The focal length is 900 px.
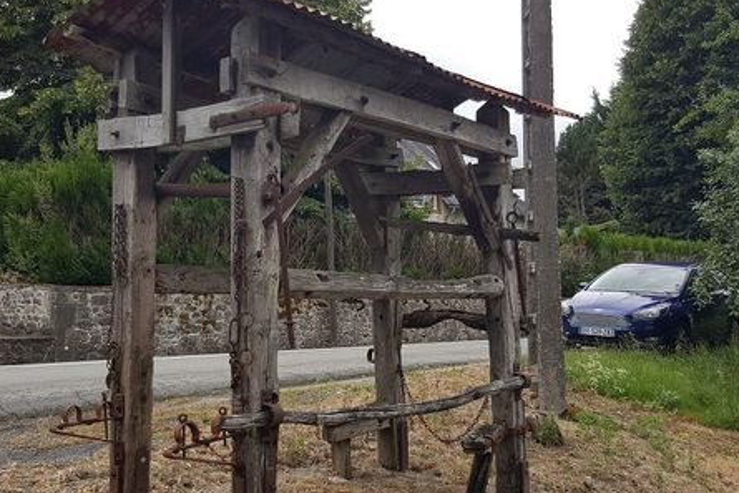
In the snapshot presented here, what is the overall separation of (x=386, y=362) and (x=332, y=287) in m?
1.72

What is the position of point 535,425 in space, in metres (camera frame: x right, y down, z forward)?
(1.12, 1.22, 6.16)

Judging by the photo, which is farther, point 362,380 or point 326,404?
point 362,380

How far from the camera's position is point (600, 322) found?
40.8 feet

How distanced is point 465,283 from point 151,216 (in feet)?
6.65

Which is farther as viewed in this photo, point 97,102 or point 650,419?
point 97,102

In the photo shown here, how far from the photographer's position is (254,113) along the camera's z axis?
400 centimetres

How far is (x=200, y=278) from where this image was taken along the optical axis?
16.1 ft

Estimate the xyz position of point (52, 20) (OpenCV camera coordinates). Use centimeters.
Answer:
(-811, -577, 2292)

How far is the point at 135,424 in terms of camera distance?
465cm

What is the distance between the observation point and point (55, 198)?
17965mm

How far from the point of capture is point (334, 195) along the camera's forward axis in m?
23.2

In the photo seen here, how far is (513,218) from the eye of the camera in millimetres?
6144

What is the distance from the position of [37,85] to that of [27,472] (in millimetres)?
19904

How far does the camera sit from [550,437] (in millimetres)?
7688

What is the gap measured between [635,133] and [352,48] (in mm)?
32243

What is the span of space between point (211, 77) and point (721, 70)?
3038 cm

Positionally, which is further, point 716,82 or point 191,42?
point 716,82

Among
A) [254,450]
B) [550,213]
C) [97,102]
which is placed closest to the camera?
[254,450]

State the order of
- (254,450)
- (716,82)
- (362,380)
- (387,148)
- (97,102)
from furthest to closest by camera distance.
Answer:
(716,82) → (97,102) → (362,380) → (387,148) → (254,450)

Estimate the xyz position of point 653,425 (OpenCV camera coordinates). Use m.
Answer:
(2.81, 1.78, 9.06)

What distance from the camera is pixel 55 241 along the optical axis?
17.2 m

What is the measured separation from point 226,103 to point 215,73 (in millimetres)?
1275
